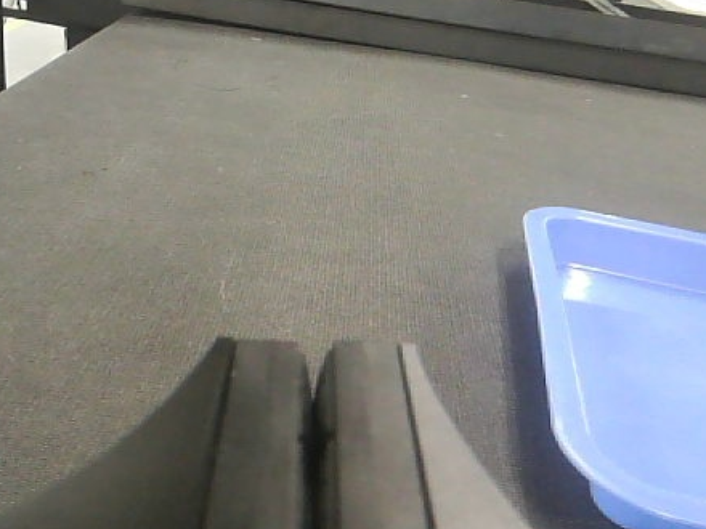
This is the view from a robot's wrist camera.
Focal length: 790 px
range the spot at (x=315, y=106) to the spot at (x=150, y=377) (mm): 446
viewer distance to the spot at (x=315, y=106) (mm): 736
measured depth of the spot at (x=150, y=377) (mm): 340
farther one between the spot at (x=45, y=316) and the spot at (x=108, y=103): spot at (x=108, y=103)
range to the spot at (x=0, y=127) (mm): 572
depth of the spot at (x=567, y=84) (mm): 915
